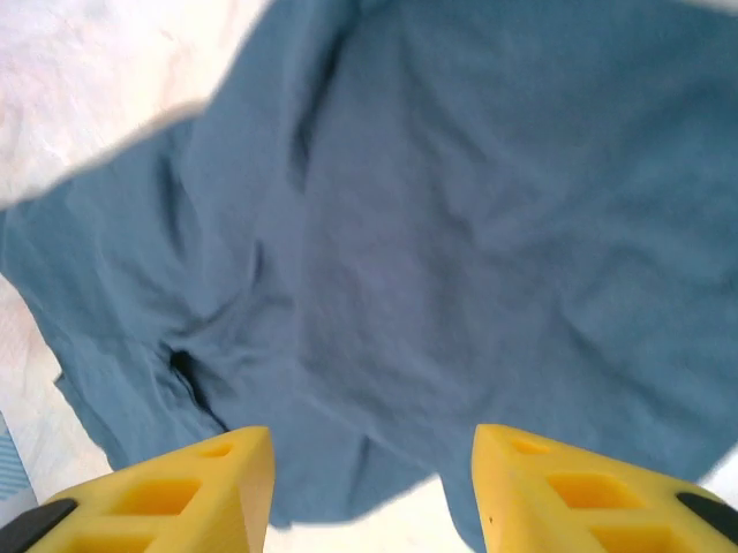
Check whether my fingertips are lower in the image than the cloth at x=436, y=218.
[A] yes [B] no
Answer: A
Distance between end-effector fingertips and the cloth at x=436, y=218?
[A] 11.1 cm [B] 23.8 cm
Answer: A
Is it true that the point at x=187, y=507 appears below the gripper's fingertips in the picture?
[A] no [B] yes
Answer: B
